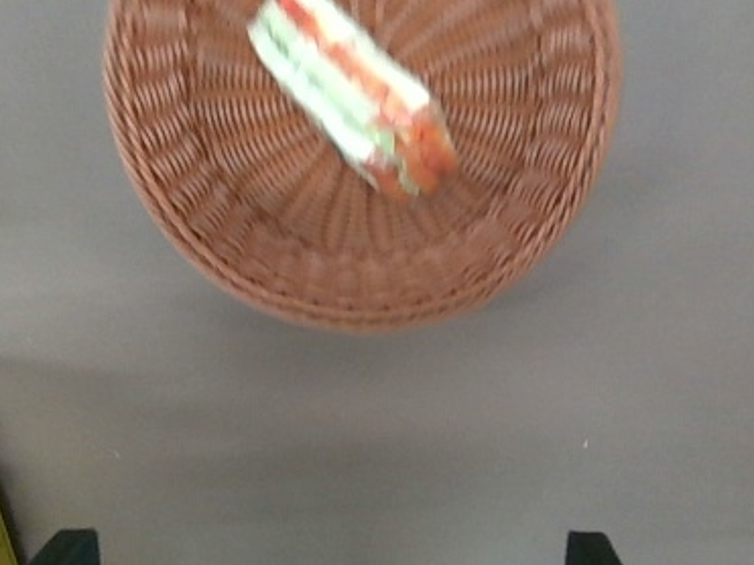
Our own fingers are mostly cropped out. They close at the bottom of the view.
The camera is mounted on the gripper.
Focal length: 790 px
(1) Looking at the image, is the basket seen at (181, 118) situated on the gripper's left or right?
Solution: left
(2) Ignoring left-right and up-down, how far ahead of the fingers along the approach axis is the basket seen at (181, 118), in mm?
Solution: 346mm
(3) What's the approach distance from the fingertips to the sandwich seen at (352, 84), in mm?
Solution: 254mm
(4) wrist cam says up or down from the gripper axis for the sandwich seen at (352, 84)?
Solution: up
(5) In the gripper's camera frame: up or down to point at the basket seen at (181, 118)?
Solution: up
